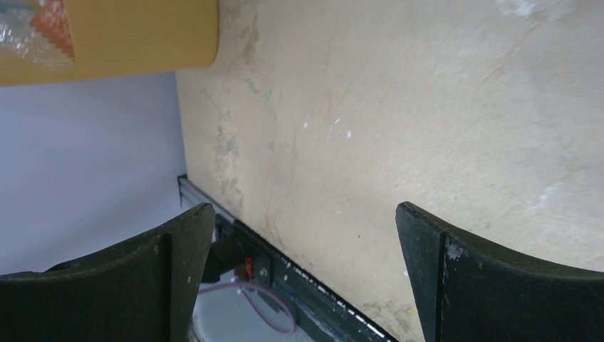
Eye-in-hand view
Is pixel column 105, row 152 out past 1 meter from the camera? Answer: nope
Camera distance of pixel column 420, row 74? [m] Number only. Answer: 0.269
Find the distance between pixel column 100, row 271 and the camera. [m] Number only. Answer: 0.069
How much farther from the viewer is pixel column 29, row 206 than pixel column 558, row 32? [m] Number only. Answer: 0.392
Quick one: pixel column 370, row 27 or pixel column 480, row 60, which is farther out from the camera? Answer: pixel column 370, row 27
